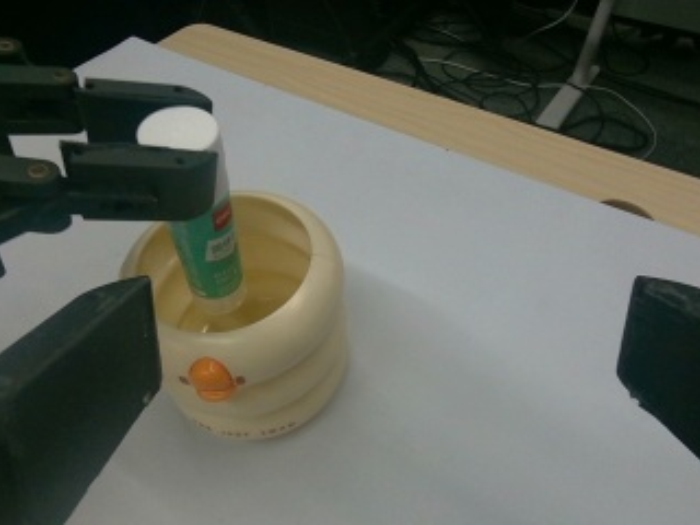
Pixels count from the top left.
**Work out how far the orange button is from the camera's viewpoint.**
182 mm

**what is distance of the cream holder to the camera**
187 mm

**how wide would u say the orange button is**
14 mm

